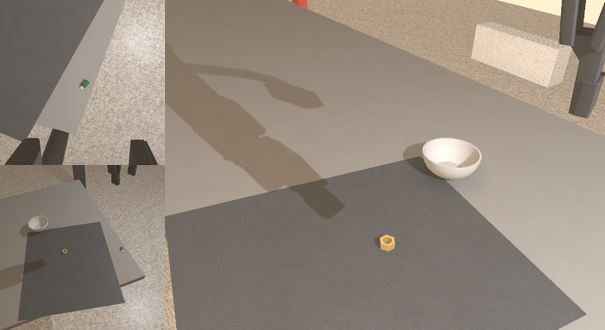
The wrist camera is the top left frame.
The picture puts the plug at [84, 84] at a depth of 16.6 inches.
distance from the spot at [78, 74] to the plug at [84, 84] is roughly 1.1 inches
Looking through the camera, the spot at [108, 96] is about 45.7 inches away.
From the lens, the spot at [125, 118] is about 47.6 inches away.
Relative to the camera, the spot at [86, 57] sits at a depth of 15.9 inches.
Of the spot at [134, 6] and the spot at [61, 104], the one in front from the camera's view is the spot at [61, 104].
